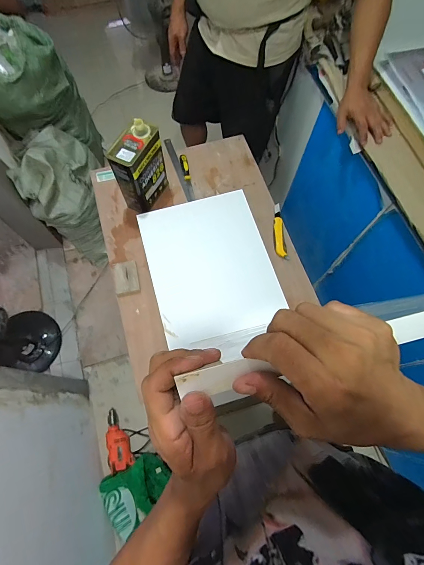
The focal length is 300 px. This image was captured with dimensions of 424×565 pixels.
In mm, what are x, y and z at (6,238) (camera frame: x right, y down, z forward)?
(-1027, -221, 1507)

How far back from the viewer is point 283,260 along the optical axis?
3.313 ft

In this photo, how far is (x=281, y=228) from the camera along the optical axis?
1.034 meters

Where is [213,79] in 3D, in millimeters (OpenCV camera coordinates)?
(7, -738, 1098)

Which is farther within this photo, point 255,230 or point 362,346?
point 255,230

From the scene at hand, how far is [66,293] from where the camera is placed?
1.472 meters

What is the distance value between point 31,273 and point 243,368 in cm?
153.4

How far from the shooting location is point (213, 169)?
115.5cm

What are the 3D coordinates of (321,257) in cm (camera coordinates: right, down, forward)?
(48.8, -11.3, 134.0)

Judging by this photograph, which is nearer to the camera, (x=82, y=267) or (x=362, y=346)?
(x=362, y=346)

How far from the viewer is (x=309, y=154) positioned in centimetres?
115.4

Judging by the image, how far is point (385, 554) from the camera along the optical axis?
212mm

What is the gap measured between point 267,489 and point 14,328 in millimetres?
1405

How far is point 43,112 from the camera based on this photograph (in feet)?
3.777

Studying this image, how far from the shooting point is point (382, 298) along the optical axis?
1.030 meters

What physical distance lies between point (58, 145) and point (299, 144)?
97.9 cm

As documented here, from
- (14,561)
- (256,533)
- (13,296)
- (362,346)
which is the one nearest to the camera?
(362,346)

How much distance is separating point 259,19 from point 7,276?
1.466 metres

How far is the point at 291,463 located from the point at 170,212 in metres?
0.835

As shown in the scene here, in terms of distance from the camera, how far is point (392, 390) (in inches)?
8.13

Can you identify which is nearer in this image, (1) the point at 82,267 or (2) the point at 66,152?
(2) the point at 66,152

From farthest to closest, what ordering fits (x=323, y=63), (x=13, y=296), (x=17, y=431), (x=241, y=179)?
(x=13, y=296) > (x=241, y=179) > (x=323, y=63) > (x=17, y=431)

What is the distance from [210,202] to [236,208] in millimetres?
91
